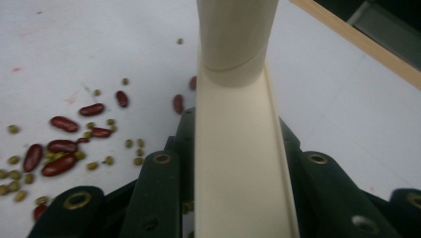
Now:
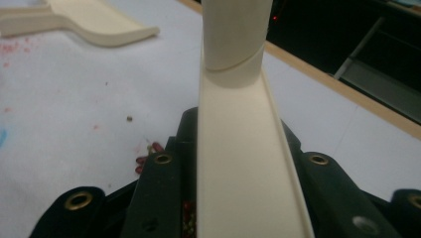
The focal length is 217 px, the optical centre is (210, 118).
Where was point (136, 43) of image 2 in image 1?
out of view
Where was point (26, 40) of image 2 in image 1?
out of view
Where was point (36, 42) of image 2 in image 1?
out of view
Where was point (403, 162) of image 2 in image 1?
[405, 122]
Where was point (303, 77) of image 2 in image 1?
[304, 17]
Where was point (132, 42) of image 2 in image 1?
out of view
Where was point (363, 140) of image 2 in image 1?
[364, 95]
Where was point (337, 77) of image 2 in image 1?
[349, 25]
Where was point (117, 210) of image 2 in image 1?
on the gripper
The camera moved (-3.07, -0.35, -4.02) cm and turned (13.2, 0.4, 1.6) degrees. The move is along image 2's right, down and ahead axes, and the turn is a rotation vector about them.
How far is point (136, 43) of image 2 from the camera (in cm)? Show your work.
Same point in image 1: out of view, so can't triangulate
Estimated depth ≈ 30.6 cm
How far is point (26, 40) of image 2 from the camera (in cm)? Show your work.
Same point in image 1: out of view, so can't triangulate
Estimated depth ≈ 25.3 cm
